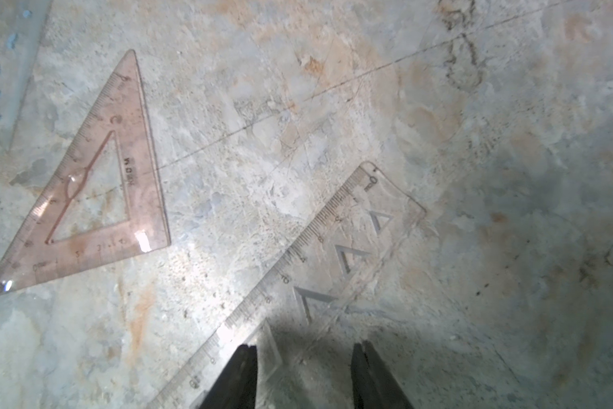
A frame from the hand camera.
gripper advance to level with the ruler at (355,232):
31mm.
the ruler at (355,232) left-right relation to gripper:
Right.
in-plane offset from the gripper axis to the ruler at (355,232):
Right by 22mm, up by 29mm.
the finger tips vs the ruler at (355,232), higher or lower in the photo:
Lower.
